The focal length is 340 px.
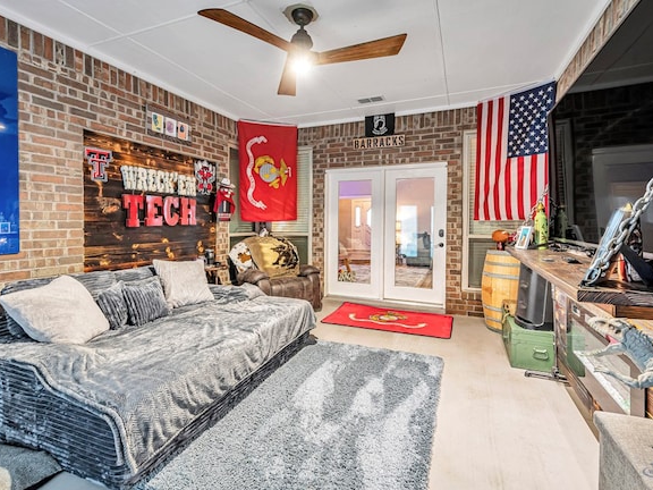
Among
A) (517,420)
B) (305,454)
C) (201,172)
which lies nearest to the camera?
(305,454)

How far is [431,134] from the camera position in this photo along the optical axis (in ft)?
15.0

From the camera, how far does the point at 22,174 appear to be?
2506mm

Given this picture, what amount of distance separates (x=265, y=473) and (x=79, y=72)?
3.37m

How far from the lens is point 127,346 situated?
6.85ft

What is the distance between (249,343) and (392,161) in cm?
344

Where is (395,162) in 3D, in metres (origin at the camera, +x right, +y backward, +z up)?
(0.96, -4.81, 1.16)

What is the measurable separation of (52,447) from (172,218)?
2.55 meters

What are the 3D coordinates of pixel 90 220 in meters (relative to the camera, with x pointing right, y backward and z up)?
(-2.08, -2.99, 0.21)

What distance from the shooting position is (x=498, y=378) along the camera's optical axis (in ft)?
8.77

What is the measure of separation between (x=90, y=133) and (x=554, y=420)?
4.12 m

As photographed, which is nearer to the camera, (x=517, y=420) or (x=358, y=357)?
(x=517, y=420)

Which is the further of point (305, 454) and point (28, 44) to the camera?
point (28, 44)

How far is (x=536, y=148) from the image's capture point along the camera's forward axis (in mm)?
3790

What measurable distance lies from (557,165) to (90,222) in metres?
3.96

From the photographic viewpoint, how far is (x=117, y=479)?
56.4 inches

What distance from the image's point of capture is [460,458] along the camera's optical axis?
69.5 inches

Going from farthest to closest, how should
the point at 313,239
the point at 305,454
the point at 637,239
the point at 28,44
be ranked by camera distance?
the point at 313,239 → the point at 28,44 → the point at 305,454 → the point at 637,239

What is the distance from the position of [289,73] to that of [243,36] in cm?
48

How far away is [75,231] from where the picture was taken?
9.42ft

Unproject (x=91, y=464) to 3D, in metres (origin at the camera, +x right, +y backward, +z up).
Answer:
(-1.03, -1.48, -0.96)

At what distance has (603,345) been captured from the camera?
176 centimetres
